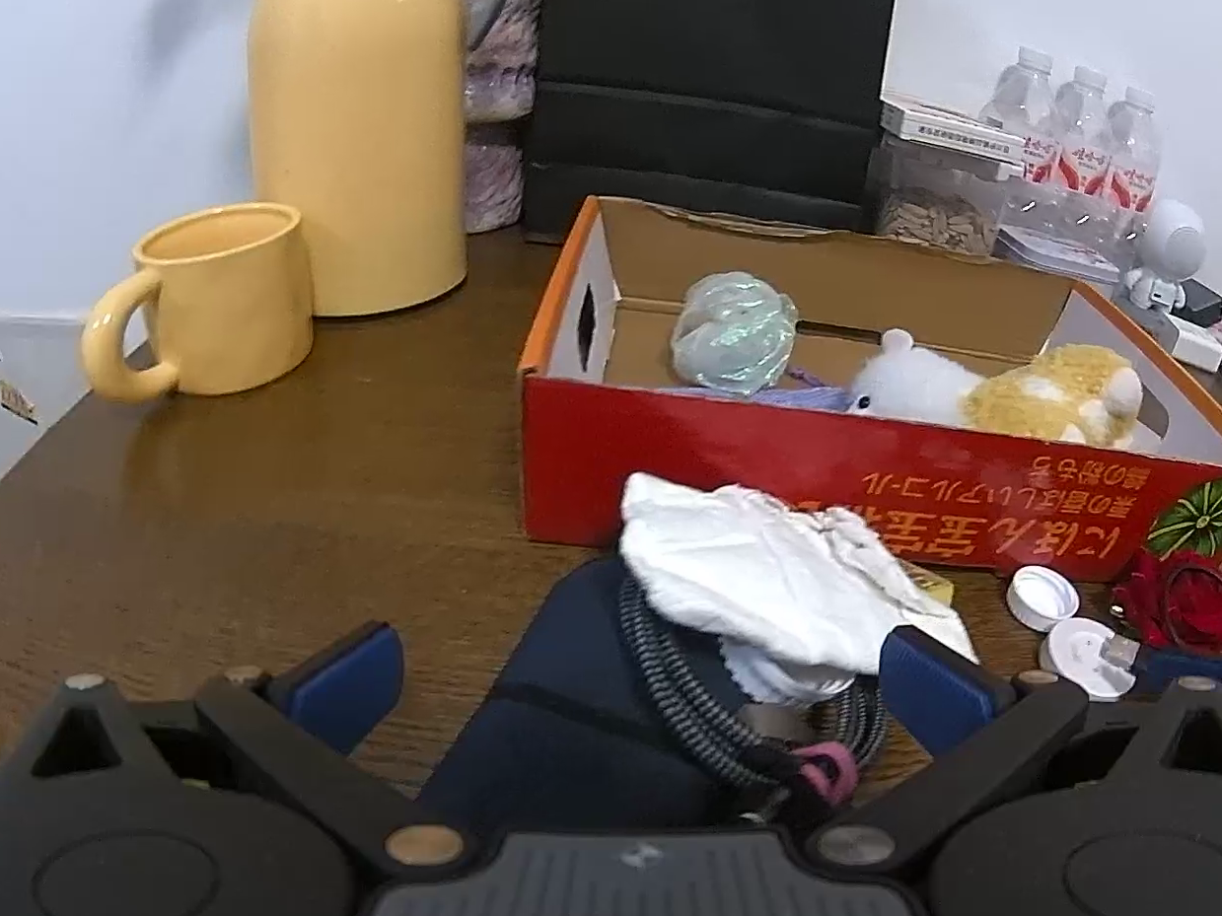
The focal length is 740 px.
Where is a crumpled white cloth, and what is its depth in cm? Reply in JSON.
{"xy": [760, 572], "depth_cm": 19.5}
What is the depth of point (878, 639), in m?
0.191
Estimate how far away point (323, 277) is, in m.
0.392
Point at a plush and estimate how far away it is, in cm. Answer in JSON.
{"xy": [989, 388], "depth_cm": 27.1}
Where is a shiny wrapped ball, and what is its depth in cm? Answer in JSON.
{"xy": [729, 334], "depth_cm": 35.5}
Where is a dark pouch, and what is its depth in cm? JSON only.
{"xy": [563, 720], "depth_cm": 17.4}
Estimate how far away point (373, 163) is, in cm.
36.9
